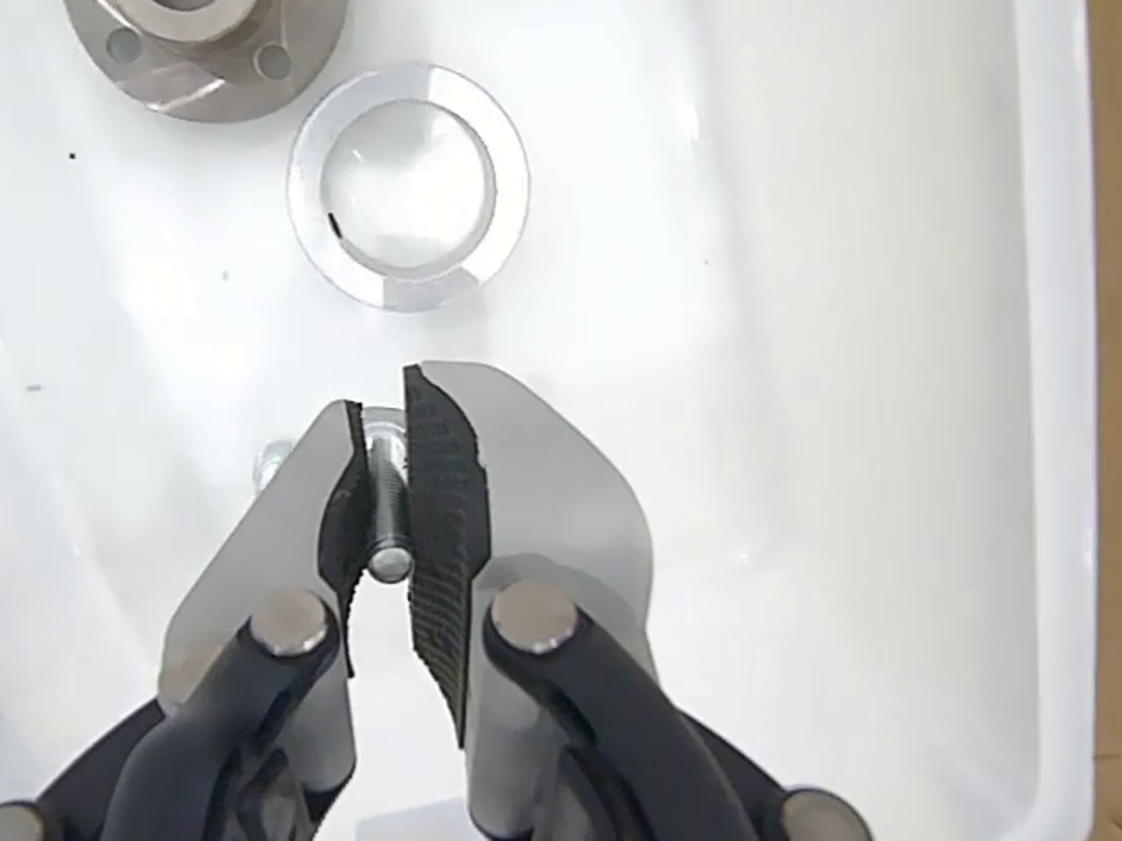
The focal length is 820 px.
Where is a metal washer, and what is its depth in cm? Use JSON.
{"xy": [417, 82], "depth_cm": 16.7}
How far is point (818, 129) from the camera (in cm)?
18.3
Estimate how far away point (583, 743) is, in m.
0.08
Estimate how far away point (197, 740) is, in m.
0.07
